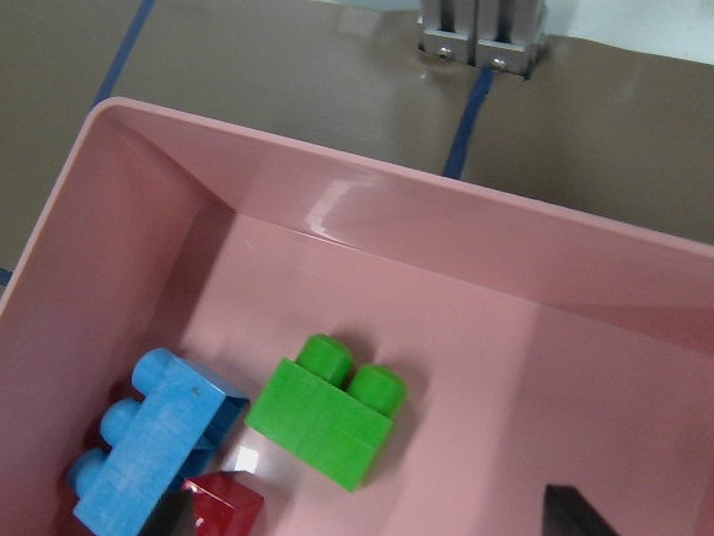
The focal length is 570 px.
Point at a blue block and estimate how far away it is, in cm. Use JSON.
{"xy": [166, 437], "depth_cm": 29.0}
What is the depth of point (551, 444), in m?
0.279
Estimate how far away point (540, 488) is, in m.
0.275
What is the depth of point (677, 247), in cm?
19.9
